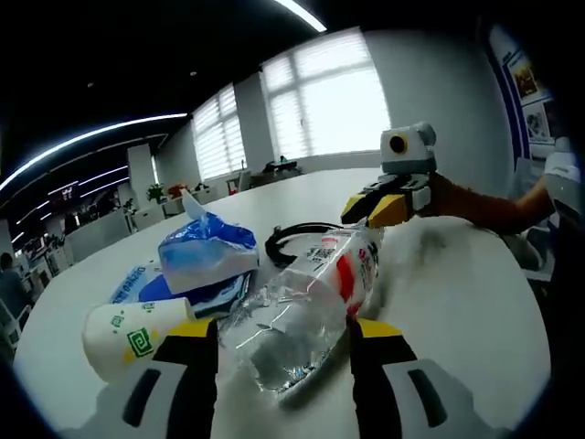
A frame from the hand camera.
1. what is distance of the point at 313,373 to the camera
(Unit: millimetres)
106 millimetres
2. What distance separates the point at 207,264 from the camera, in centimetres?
17.9 centimetres
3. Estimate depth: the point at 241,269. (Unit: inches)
7.7 inches
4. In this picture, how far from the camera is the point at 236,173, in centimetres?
348.6 centimetres
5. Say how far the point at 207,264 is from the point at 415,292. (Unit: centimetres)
20.7 centimetres
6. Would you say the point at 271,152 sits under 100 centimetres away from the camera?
no
